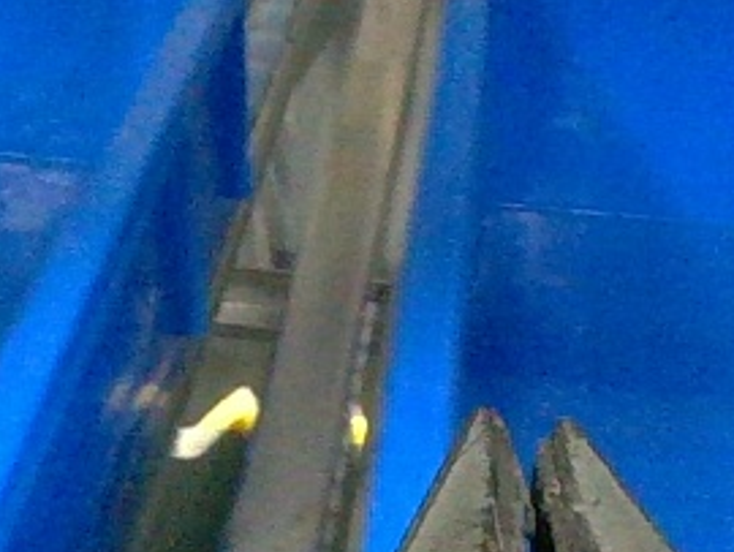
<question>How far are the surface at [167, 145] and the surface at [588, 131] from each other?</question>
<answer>259 mm</answer>
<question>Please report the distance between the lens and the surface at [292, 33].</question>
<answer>676 mm</answer>
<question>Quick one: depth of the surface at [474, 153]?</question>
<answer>404 mm</answer>
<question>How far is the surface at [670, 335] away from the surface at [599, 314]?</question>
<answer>37 mm</answer>
